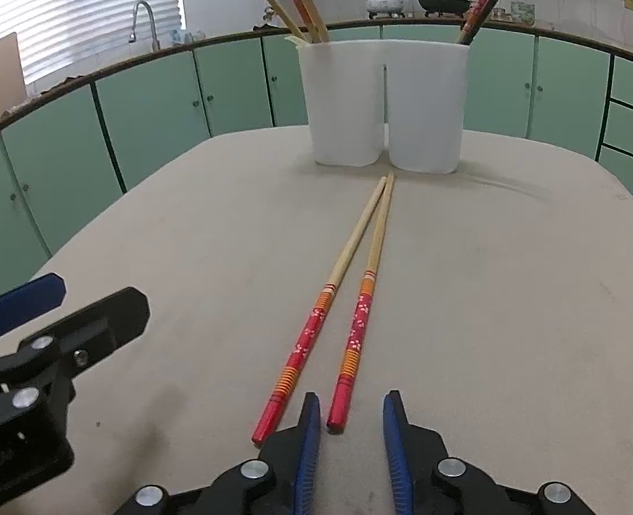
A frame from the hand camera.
point column 249, row 80 vs the red-handled chopsticks at pixel column 359, row 324 nearer: the red-handled chopsticks at pixel column 359, row 324
point column 333, row 160 camera depth: 0.331 metres
real distance point column 493, row 296 to the red-handled chopsticks at pixel column 359, row 324: 0.071 metres
closer to viewer point column 60, row 238 vs point column 464, row 175: point column 464, row 175
farther object (point column 493, row 296 | point column 593, row 82): point column 593, row 82
lens-to-point column 512, row 225 distance: 0.213 metres
3D dist point column 249, row 80 to point column 512, row 225: 1.810 metres
